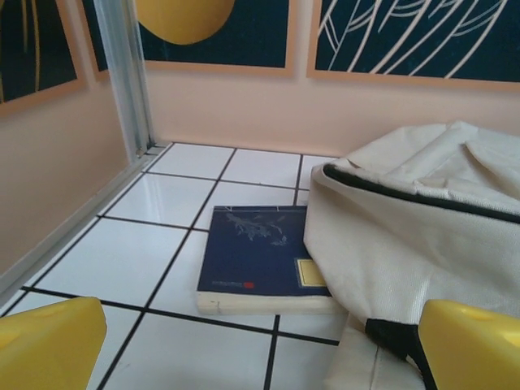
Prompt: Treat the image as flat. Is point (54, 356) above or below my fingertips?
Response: Point (54, 356) appears below the fingertips in the image.

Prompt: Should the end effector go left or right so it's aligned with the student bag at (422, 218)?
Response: For the student bag at (422, 218), it's right.

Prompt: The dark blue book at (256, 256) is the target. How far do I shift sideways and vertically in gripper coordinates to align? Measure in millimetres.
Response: It's 4 millimetres left and 93 millimetres down in the gripper's frame.

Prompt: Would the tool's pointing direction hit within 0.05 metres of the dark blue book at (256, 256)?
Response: Nope

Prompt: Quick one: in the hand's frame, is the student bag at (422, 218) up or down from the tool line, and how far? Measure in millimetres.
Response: For the arm to point straight at the student bag at (422, 218), its up/down shift in the gripper's own frame is 23 millimetres down.

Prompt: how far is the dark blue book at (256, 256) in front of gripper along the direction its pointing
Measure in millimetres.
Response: Something like 152 millimetres.

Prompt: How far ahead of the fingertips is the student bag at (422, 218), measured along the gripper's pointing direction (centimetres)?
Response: That'd be 9.4 centimetres.

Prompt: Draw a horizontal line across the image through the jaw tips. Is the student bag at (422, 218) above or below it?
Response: In the image, the student bag at (422, 218) is above the jaw tips.

